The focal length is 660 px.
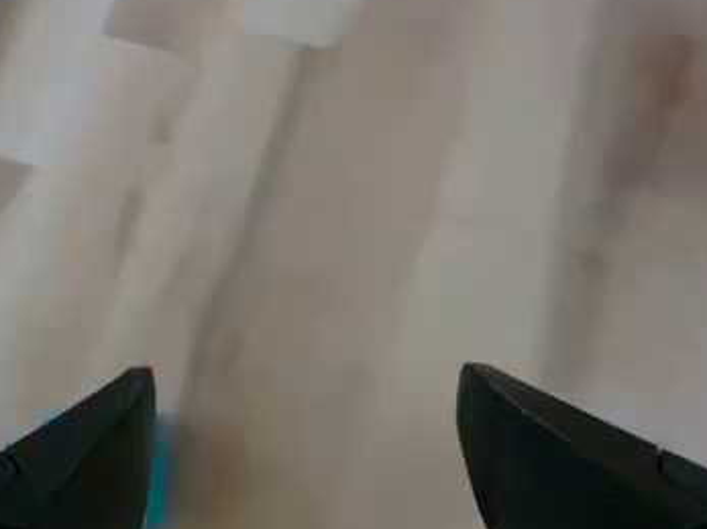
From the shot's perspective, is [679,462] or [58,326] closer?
[679,462]

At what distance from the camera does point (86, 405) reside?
0.084 meters

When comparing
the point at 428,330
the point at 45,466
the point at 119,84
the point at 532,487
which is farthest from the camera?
the point at 119,84

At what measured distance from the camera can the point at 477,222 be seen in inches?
8.10

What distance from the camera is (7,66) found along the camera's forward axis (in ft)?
0.737

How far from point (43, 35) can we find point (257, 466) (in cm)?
17.0

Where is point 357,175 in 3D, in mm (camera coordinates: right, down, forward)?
(0, -28, 210)

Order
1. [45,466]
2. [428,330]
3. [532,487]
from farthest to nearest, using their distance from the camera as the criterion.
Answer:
1. [428,330]
2. [532,487]
3. [45,466]

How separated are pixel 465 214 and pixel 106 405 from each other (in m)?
0.143

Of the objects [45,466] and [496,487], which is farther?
[496,487]

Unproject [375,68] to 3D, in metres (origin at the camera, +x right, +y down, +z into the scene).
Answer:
(0.006, -0.063, 0.218)

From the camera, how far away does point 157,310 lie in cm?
20.3

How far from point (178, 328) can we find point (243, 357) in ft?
0.075

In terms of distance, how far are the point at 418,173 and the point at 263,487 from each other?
0.106 m

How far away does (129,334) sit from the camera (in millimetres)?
201

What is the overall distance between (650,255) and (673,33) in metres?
0.070

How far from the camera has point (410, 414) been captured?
0.194 metres

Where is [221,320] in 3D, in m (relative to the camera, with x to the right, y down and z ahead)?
(-0.041, 0.017, 0.202)

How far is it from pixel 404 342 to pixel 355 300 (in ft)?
0.063

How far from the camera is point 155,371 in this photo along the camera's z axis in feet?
0.652

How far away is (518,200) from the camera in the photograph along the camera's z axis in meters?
0.207

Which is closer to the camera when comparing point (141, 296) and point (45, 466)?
point (45, 466)

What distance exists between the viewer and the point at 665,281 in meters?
0.200
